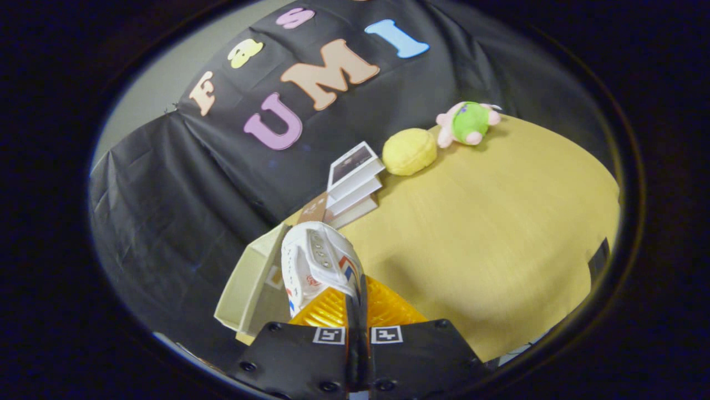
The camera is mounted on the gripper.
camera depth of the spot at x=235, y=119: 0.751 meters
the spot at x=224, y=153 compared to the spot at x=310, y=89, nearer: The spot at x=310, y=89
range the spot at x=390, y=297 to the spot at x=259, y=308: 0.205 meters
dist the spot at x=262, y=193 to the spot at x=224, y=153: 0.410 meters
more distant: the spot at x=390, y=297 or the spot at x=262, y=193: The spot at x=262, y=193
